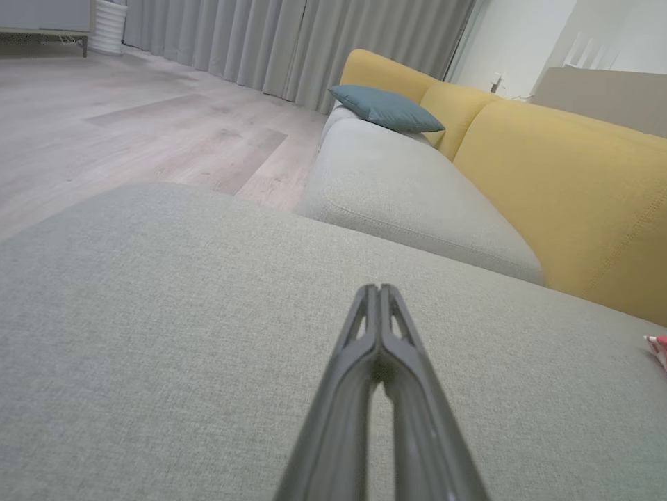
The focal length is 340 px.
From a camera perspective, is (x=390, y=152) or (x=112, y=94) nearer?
(x=390, y=152)

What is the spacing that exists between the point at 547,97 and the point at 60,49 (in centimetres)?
314.1

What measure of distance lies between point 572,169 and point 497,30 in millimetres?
2211

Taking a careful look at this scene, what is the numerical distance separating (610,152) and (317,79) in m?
3.30

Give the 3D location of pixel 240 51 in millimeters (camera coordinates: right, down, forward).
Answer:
(-885, -1922, 3451)

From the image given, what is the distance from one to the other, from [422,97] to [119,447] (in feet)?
9.70

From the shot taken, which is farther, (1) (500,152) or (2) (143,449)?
(1) (500,152)

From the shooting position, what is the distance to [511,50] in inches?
81.85

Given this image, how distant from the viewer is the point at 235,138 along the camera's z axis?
1966 mm

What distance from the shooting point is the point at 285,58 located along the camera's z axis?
11.384 ft

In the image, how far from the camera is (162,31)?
3.43m

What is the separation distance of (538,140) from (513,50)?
1.49m

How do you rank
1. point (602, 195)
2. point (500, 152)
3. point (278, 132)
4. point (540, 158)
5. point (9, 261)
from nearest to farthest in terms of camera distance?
point (9, 261), point (602, 195), point (540, 158), point (500, 152), point (278, 132)

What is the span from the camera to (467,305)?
37.6 cm

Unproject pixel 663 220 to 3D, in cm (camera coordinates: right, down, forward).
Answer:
(63.2, -6.1, 56.9)

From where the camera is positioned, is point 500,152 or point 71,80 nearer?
point 500,152

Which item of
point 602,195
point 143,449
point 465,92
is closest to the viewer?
point 143,449

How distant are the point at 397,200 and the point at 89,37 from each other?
313.6 centimetres

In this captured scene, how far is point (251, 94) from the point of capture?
330.2 centimetres

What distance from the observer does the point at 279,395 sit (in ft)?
0.74

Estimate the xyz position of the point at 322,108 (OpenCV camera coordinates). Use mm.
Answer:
(-104, -1489, 3661)

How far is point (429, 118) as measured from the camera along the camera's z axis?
177.7 cm

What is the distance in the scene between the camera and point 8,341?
0.723 feet
